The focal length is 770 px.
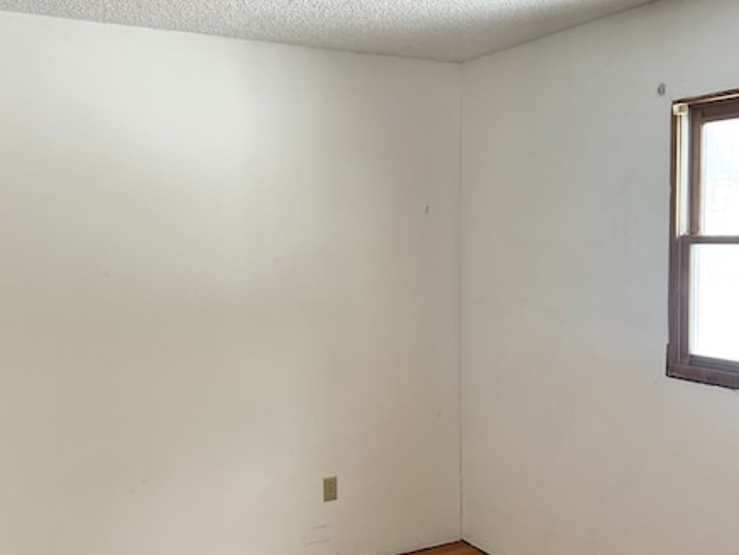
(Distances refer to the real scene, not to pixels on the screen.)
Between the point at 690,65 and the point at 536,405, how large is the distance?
1.51 meters

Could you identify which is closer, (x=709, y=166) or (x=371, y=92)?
(x=709, y=166)

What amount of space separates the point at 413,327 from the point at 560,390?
803 millimetres

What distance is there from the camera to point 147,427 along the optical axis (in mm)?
3105

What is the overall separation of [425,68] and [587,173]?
1050 millimetres

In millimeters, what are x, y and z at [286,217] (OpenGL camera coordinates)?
(-359, 260, -3347)

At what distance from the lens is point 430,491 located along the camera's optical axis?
372cm

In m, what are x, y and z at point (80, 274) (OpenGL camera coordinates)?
(-1.11, 0.01, -2.97)

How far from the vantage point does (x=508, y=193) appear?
11.2 feet

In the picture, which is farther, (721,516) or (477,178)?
(477,178)

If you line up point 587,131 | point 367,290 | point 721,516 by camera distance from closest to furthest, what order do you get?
point 721,516, point 587,131, point 367,290

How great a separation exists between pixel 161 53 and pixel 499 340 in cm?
190

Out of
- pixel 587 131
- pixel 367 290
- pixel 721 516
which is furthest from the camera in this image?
pixel 367 290

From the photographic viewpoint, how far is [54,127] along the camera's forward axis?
2914 millimetres

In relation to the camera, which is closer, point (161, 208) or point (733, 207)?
point (733, 207)

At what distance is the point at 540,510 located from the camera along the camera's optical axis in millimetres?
3291

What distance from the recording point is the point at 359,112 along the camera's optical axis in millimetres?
3489

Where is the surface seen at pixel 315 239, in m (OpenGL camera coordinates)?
(-0.24, 0.17, -3.41)

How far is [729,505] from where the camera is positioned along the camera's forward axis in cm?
247

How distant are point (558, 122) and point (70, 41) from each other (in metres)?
1.92

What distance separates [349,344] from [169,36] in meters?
1.50

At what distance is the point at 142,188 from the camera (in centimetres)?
307

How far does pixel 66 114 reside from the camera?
2.93 m
